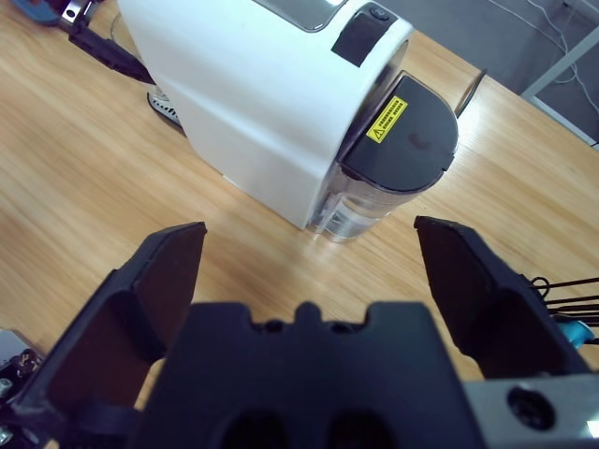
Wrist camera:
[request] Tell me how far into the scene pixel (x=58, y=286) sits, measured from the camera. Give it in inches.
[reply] 11.9 inches
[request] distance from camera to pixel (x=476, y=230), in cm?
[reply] 39.3 centimeters
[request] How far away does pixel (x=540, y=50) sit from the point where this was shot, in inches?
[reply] 65.5 inches
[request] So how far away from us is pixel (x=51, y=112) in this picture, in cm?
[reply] 35.5 centimeters
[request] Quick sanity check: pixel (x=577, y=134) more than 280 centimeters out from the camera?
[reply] no
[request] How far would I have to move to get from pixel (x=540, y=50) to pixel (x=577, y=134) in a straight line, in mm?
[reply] 649 millimeters
